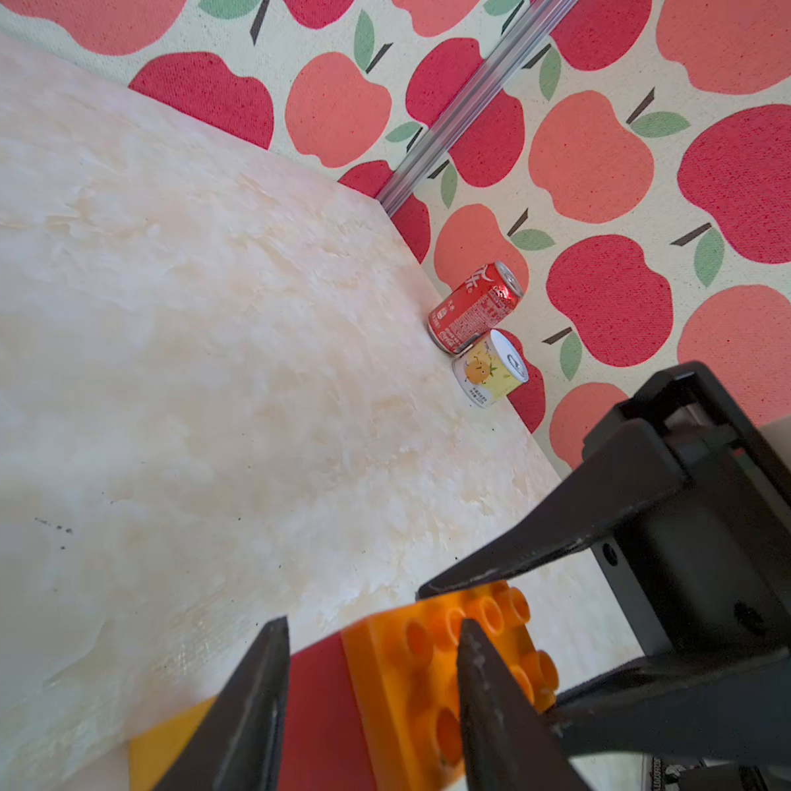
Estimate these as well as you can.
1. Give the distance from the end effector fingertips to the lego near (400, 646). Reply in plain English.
Distance from the fingertips to the lego near (400, 646): 0.6 centimeters.
